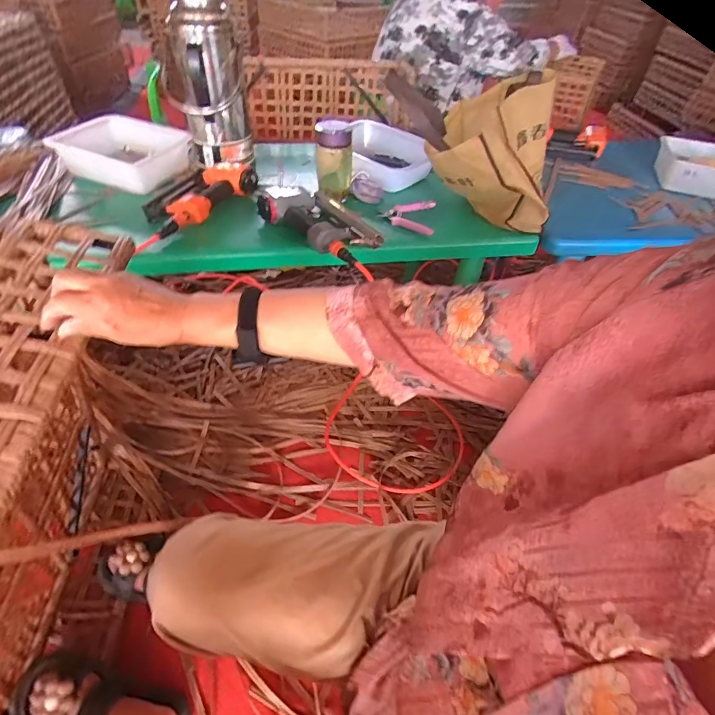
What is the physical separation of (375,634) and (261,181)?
0.959 m

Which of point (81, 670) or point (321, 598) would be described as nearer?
point (321, 598)

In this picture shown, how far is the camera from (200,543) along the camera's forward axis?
1.453ft

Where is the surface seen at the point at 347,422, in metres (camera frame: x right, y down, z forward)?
(-0.026, 0.168, 1.092)

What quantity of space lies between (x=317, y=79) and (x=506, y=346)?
138.4cm

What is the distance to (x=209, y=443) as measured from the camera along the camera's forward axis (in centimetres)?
101.2

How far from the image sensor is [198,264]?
81.0 cm

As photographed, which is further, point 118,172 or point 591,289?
point 118,172

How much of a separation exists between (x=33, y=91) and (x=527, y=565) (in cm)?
208.4

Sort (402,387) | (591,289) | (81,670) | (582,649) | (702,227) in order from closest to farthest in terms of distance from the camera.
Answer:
(582,649)
(591,289)
(402,387)
(81,670)
(702,227)

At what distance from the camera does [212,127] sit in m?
0.974

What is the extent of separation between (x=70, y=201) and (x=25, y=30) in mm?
1151

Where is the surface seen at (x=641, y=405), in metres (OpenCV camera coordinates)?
(0.140, 0.023, 0.207)

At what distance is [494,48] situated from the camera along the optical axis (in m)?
1.759

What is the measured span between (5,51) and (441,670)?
6.715 feet

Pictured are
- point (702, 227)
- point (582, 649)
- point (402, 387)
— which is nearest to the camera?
point (582, 649)

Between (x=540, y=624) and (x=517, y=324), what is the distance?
17.2cm

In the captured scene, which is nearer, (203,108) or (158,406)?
(203,108)

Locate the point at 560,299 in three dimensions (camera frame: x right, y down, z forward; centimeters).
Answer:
(12.4, -3.5, 25.7)

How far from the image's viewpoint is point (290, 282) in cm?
148.0

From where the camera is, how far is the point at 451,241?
2.986 feet

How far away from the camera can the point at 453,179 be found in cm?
86.2

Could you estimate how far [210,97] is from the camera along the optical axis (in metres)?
0.919
